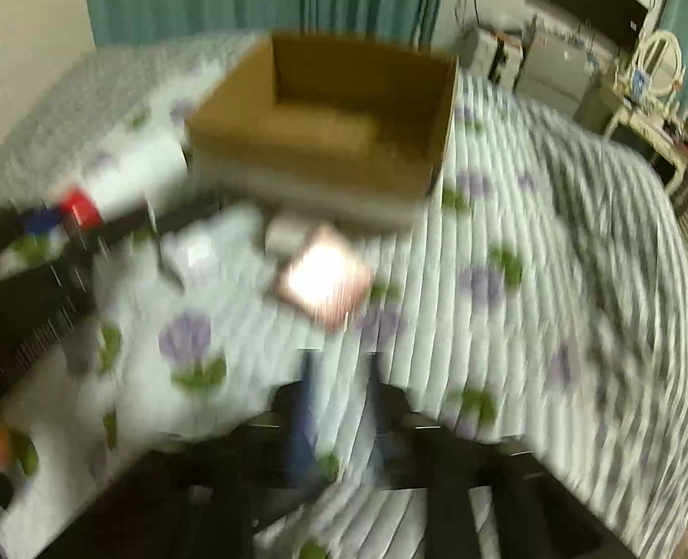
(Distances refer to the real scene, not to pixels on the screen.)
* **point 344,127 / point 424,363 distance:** 29 cm
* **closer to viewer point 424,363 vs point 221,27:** Point 424,363
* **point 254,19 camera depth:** 120 cm
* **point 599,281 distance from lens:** 21 cm
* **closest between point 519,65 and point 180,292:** Point 180,292
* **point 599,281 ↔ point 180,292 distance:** 37 cm
